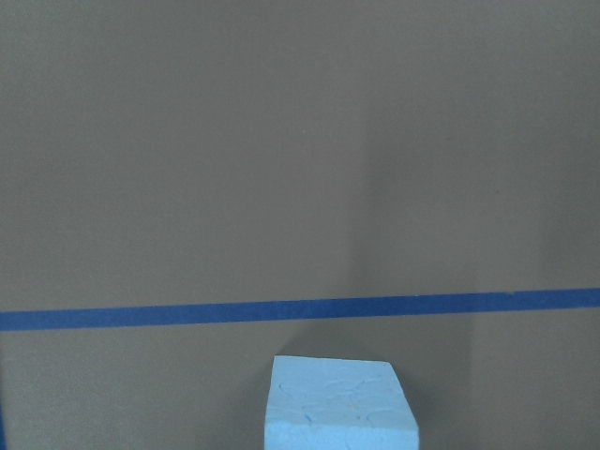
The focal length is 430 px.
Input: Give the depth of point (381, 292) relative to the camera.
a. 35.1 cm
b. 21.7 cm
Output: b
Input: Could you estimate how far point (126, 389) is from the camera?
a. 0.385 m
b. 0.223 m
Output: b
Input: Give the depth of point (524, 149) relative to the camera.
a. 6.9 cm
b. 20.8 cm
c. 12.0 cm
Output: b
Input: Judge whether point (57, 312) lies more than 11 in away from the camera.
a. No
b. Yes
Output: a
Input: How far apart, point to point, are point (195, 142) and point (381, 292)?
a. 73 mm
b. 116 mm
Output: b
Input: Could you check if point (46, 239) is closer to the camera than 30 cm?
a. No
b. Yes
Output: b
